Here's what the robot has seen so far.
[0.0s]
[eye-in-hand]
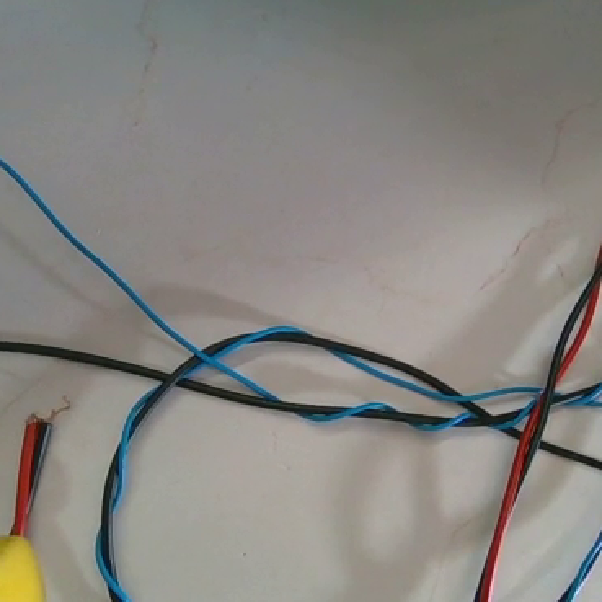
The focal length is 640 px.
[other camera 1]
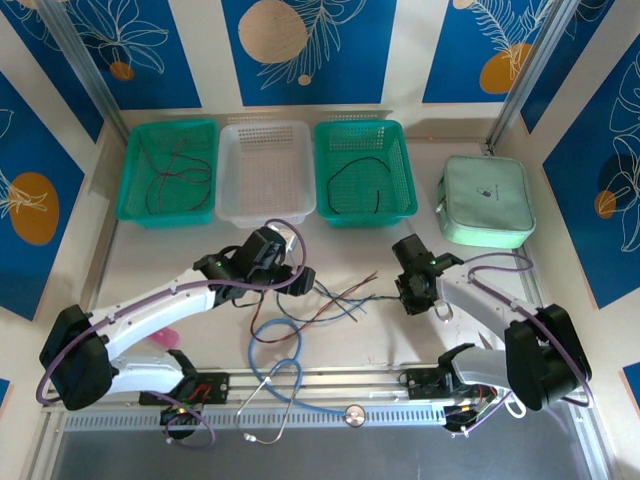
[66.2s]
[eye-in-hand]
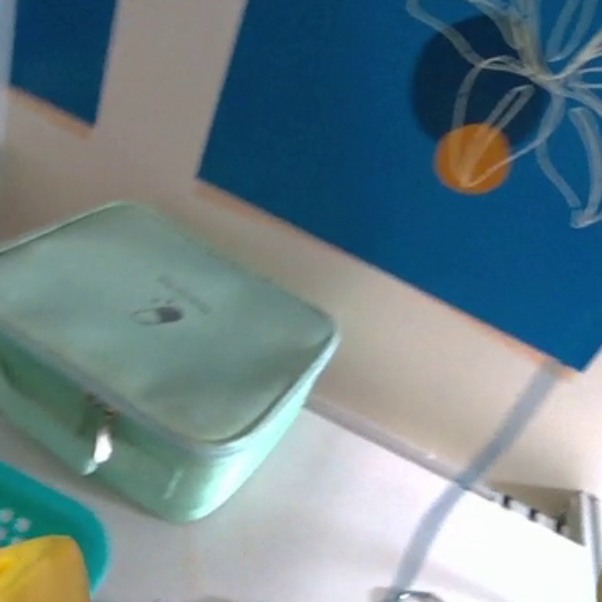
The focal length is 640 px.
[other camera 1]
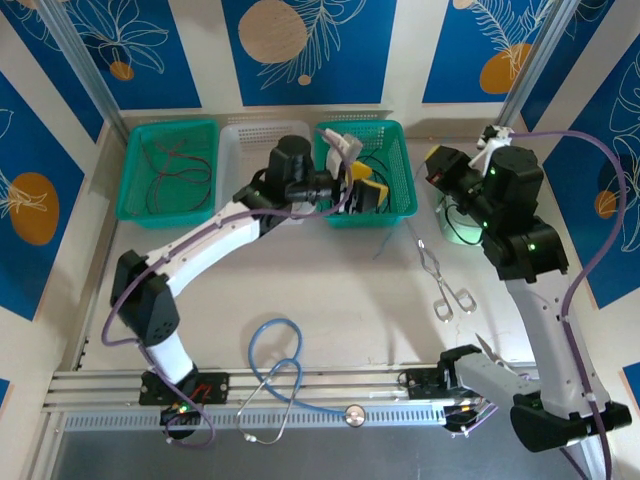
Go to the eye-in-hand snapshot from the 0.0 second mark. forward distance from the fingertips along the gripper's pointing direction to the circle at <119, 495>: 8.8 cm
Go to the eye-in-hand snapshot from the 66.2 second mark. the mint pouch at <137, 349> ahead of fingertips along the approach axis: 34.7 cm
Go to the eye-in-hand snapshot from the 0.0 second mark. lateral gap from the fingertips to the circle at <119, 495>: 6.9 cm to the left
